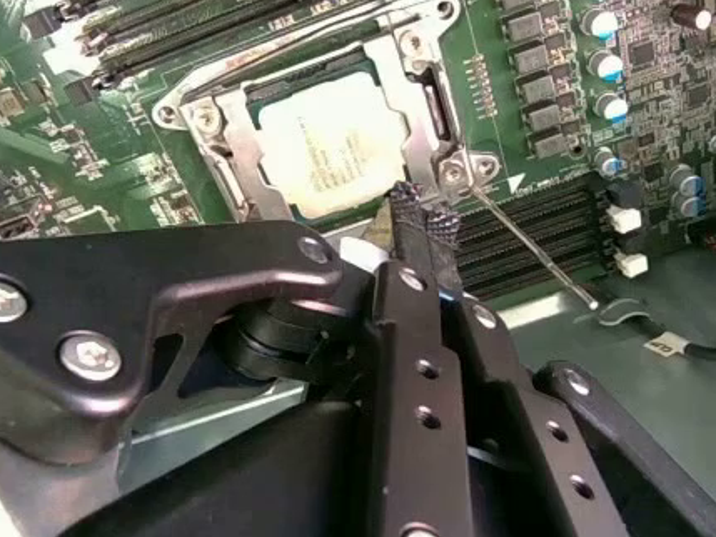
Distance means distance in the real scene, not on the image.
> Now find how far the spot at (105, 379) is from the spot at (628, 174).
A string stretched from the spot at (628, 174) to the spot at (105, 379) would measure 21.3 cm.
> What distance is there between the spot at (631, 240) and the spot at (182, 7)?
The Euclidean distance from the spot at (631, 240) to the spot at (182, 7) measures 16.6 cm.
> Camera-to-spot at (182, 7) range?
The depth of the spot at (182, 7) is 19.6 cm.
> Checking: how far is the spot at (34, 84) from my camera right now?
Judging by eye, the spot at (34, 84) is 20.6 cm from the camera.
> Please report the distance between the lens and the spot at (104, 215).
The distance between the lens and the spot at (104, 215) is 23.2 cm.
> Give the 3D distance separating the spot at (104, 215) and the spot at (471, 180).
From the spot at (104, 215) to the spot at (471, 180) it is 12.9 cm.
> Distance of the spot at (471, 180) from camera < 30 cm? (Y/N)
Y.
